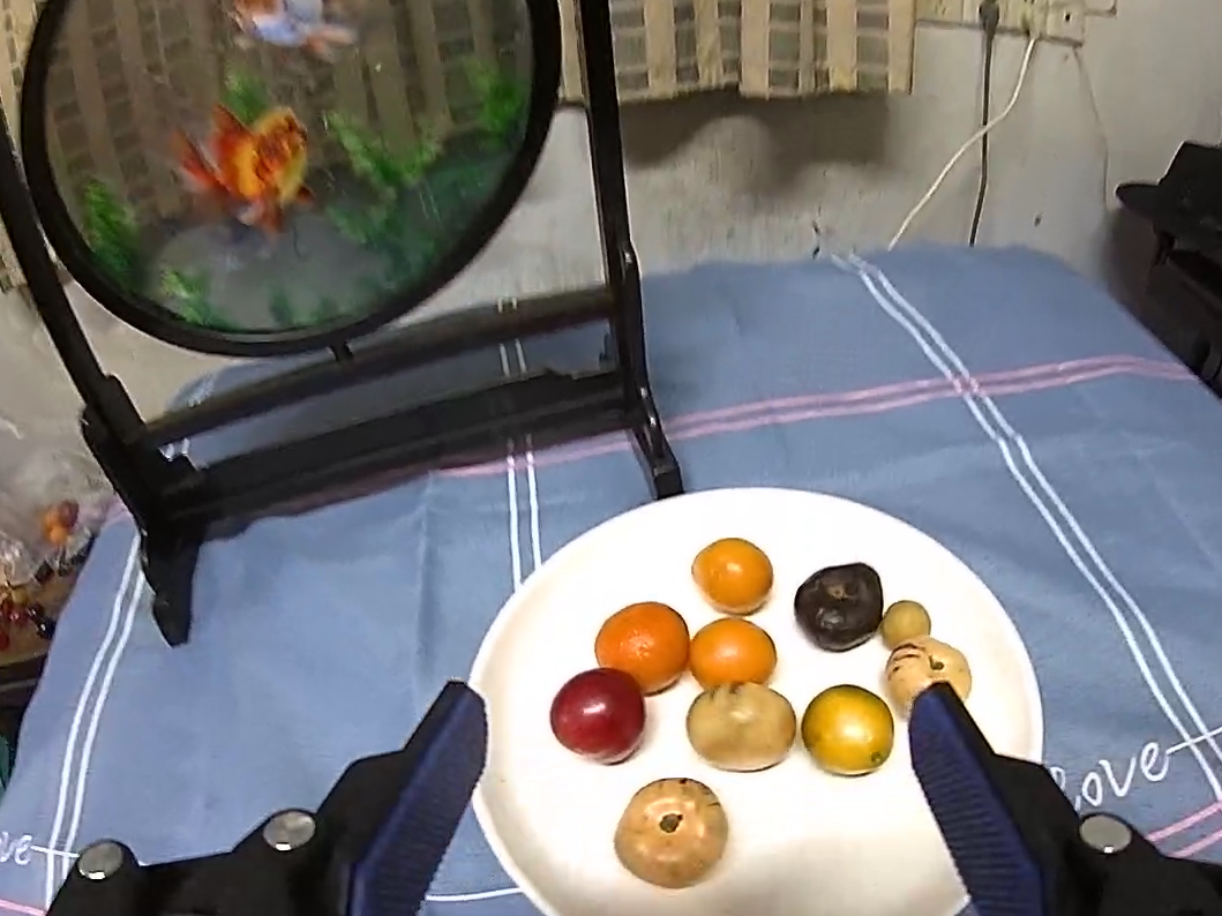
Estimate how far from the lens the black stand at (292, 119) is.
0.272 meters

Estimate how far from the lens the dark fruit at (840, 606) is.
0.331 meters

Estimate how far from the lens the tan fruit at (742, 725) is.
0.277 meters

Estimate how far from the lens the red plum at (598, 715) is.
0.280 meters

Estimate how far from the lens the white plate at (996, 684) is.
0.298 meters

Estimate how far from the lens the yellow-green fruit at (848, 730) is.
0.271 meters

